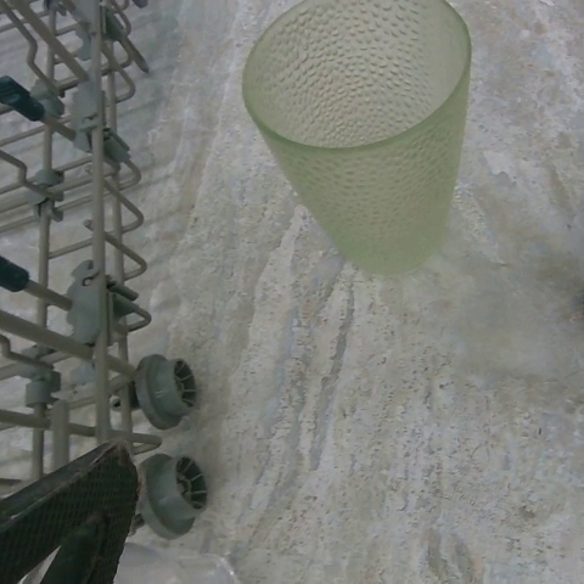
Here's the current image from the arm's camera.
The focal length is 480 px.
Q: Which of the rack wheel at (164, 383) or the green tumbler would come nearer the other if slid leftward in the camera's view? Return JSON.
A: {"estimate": "the green tumbler"}
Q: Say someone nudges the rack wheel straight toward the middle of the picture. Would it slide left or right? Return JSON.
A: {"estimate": "right"}
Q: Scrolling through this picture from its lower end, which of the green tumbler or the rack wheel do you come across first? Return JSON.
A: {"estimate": "the rack wheel"}
